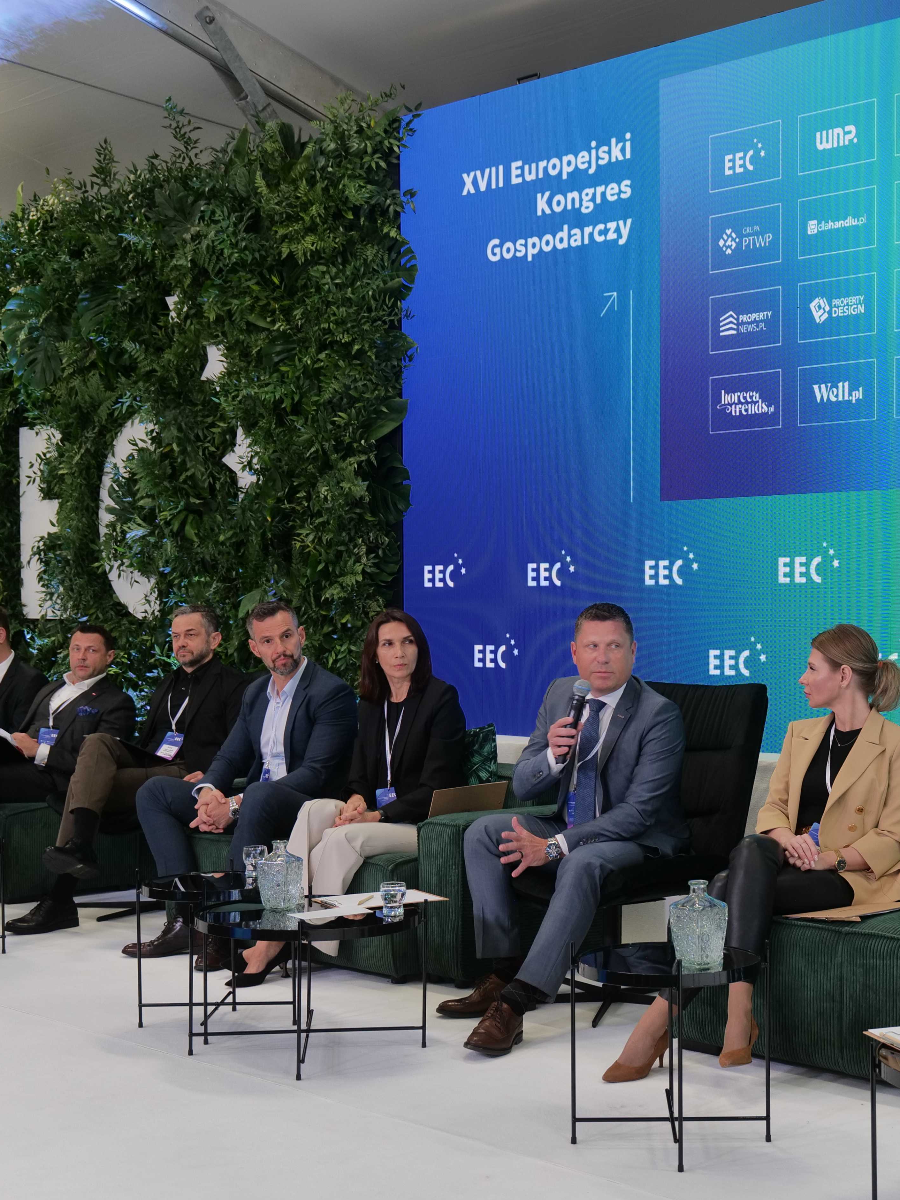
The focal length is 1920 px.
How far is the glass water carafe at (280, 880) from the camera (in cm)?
524.5
